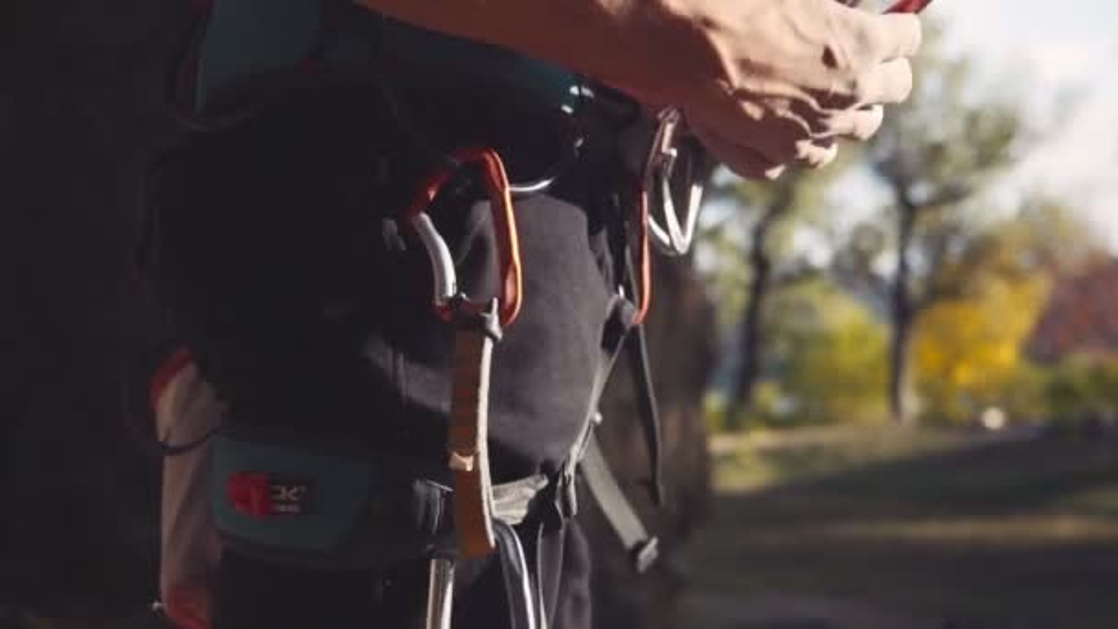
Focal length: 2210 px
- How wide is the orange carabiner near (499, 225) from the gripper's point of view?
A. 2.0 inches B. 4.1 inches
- A.
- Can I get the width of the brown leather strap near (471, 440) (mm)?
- 21 millimeters
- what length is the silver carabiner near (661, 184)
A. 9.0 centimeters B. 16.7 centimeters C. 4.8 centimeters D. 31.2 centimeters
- A.
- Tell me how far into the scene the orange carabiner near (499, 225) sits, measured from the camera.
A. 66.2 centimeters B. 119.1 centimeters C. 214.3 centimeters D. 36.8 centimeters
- B.
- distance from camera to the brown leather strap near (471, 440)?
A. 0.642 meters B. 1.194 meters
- B.
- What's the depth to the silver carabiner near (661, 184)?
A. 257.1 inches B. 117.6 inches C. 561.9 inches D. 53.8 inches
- D.
